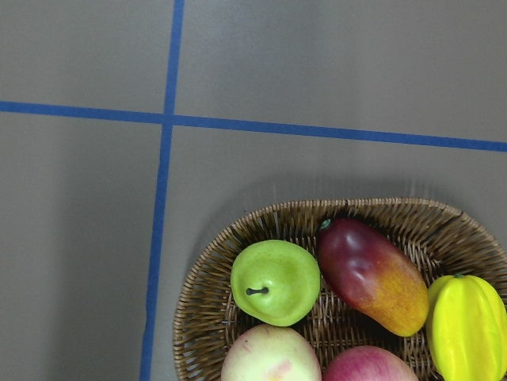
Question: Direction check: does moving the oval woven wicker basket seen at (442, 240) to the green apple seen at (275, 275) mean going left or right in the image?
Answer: left

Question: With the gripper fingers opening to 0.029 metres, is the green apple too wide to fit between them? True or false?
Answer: true

